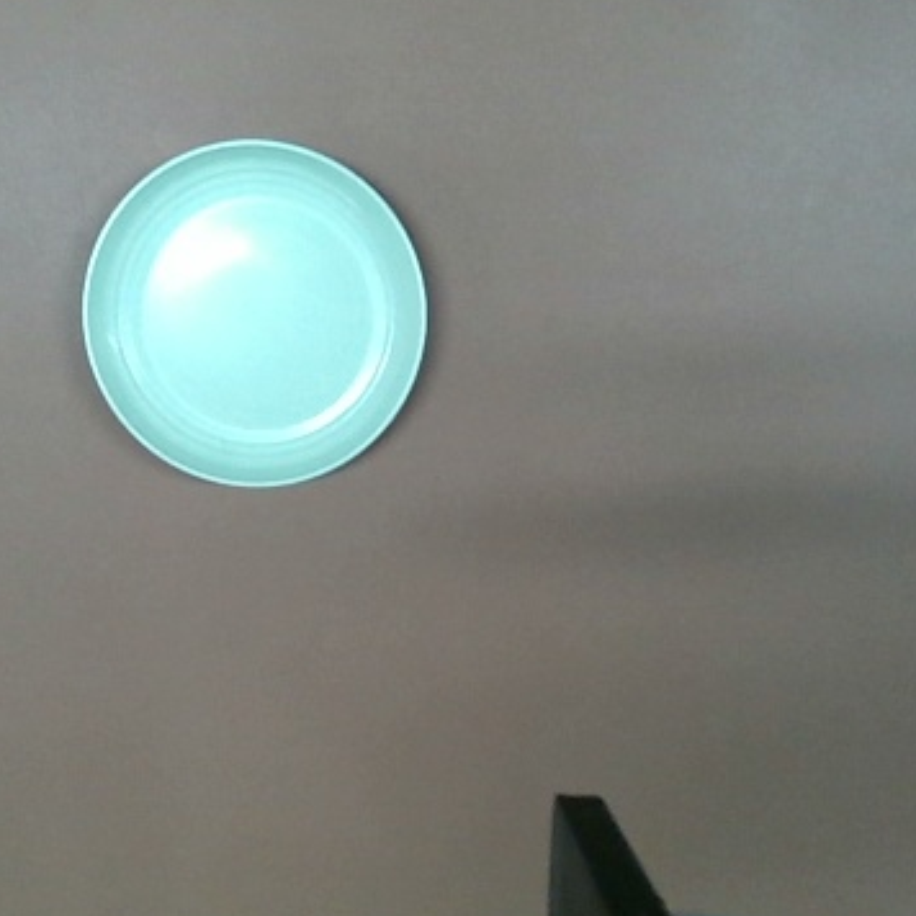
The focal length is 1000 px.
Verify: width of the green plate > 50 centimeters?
no
